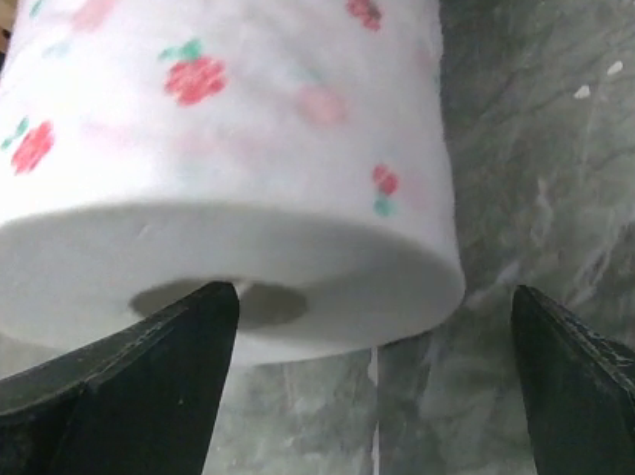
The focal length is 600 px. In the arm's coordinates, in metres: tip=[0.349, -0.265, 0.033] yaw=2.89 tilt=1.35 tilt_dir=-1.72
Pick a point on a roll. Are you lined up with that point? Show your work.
Roll: pixel (215, 88)
Where the gripper would land if lowered straight down: (400, 304)
Error right in the image ≈ 0.001 m
Error up in the image ≈ 0.017 m
Image right, in the arm's axes = (cos(yaw), sin(yaw)) = (cos(2.89), sin(2.89)) = (-0.969, 0.249)
Image up, in the arm's axes = (-sin(yaw), cos(yaw)) = (-0.249, -0.969)
Move = error right × image right + error up × image up = 0.001 × (-0.969, 0.249) + 0.017 × (-0.249, -0.969) = (-0.005, -0.016) m
Goal = tip + move = (0.349, -0.265) + (-0.005, -0.016) = (0.344, -0.281) m
Length of the move = √((-0.005)² + (-0.016)²) = 0.017 m
Lined up (within 0.02 m)? 0.017 < 0.02, so yes
